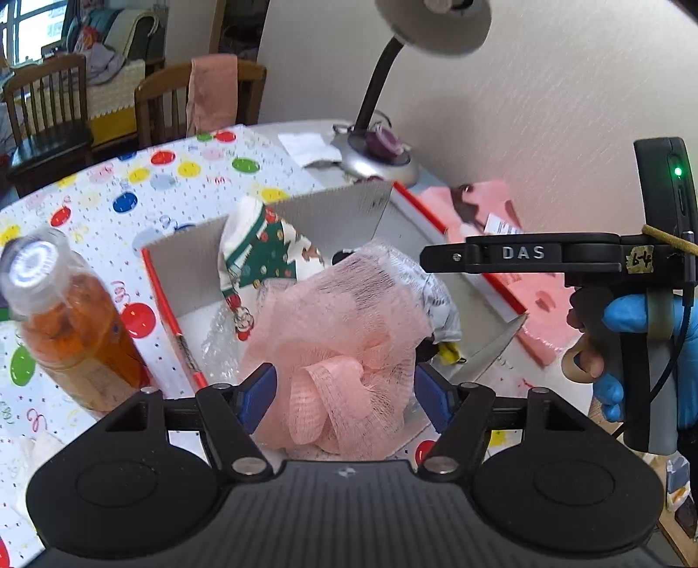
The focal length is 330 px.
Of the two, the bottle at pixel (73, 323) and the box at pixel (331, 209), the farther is the box.
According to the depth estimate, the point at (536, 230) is 58 centimetres from the camera.
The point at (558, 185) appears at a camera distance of 51 centimetres.
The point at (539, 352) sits 38 centimetres from the camera.
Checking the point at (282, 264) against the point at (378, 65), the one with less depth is the point at (282, 264).
